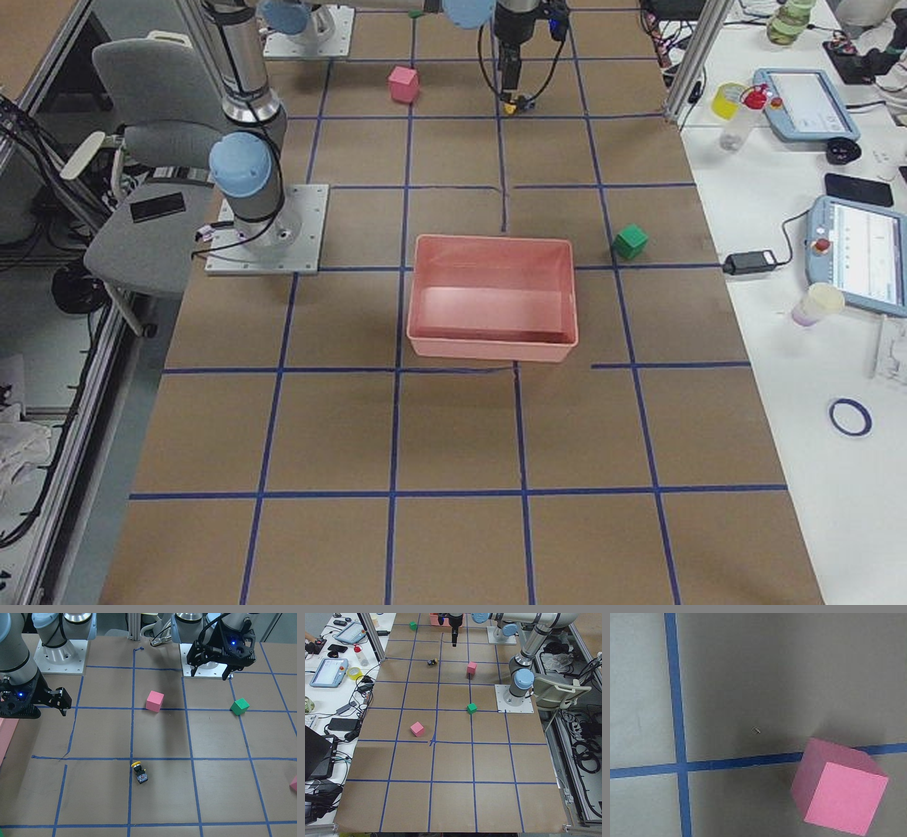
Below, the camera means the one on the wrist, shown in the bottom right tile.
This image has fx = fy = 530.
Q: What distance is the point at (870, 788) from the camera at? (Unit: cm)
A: Approx. 47.7 centimetres
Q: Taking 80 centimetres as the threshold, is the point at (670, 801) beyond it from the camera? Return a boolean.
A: False
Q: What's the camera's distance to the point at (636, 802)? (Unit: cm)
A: Approx. 51.6 centimetres
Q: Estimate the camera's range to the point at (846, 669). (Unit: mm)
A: Approx. 503 millimetres
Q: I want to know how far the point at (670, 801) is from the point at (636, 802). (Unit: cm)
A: Approx. 3.3 centimetres
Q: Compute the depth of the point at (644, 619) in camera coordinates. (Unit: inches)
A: Approx. 18.1 inches
